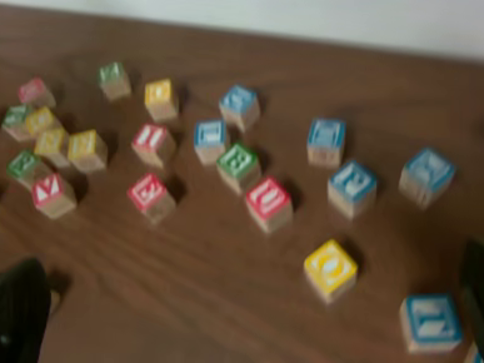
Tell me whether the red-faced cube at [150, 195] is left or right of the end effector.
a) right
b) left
b) left
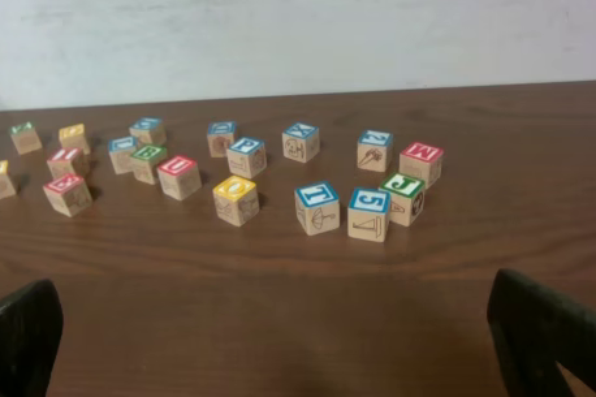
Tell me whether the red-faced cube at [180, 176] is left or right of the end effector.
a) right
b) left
b) left
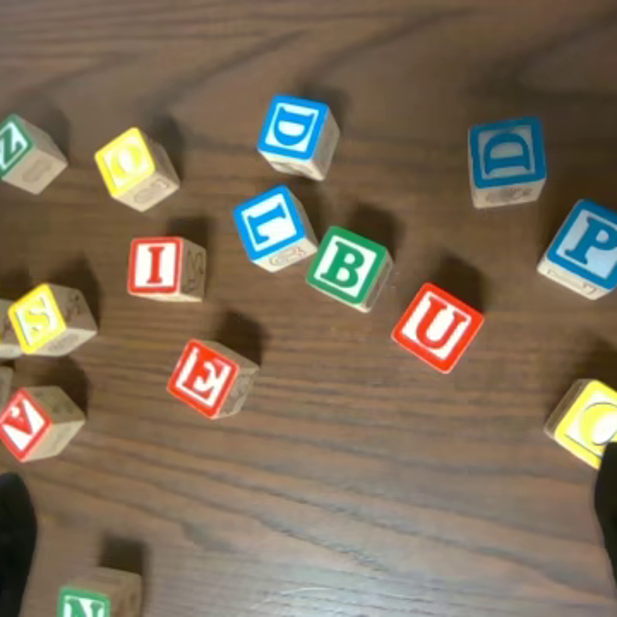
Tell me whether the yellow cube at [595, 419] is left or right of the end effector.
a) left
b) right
b) right
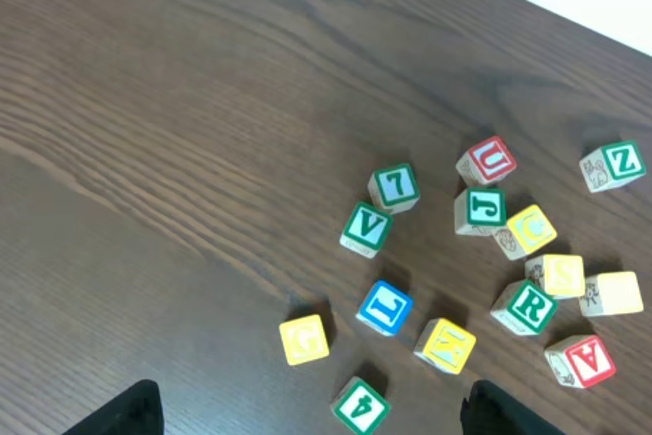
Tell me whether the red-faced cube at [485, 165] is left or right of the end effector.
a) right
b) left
a) right
